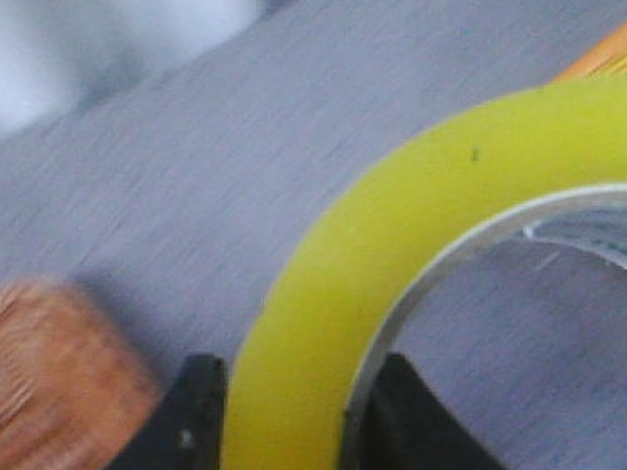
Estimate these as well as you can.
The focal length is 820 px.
**Question:** Who's farther from the camera here, the spot at pixel (328,280) or the spot at pixel (62,306)?
**Answer:** The spot at pixel (62,306).

**Question:** What's the length of the vector from the spot at pixel (198,39) to the spot at pixel (487,27)? In cm, please. No need to be exact.
**Answer:** 17 cm.

**Question:** What's the depth of the spot at pixel (82,253) in this frame? In cm, please. No need to be exact.
**Answer:** 43 cm.

**Question:** What is the distance between the camera and the spot at pixel (487,27)? In cm, please. No need to be exact.
**Answer:** 49 cm.

**Question:** What's the camera depth reading for the spot at pixel (286,246)? In cm, please. No need to be exact.
**Answer:** 43 cm.

**Question:** Say the depth of the spot at pixel (198,39). In cm, please. No need to be exact.
**Answer:** 50 cm.

